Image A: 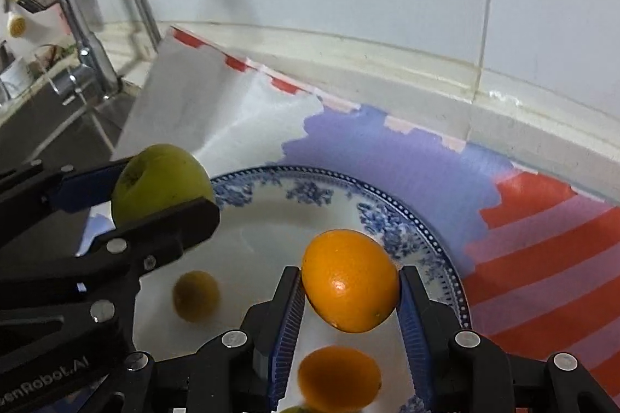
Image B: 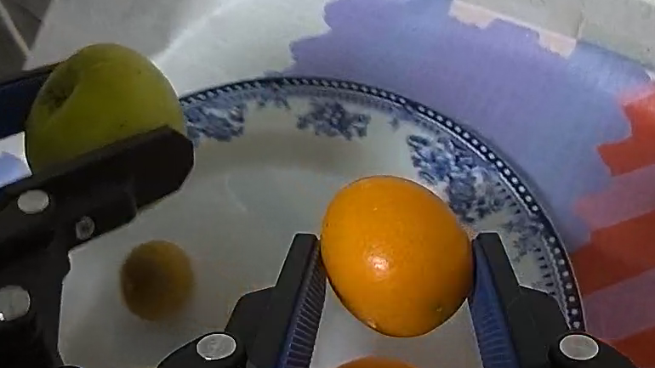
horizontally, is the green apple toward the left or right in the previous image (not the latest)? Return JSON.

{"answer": "left"}

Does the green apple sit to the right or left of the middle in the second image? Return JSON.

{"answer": "left"}

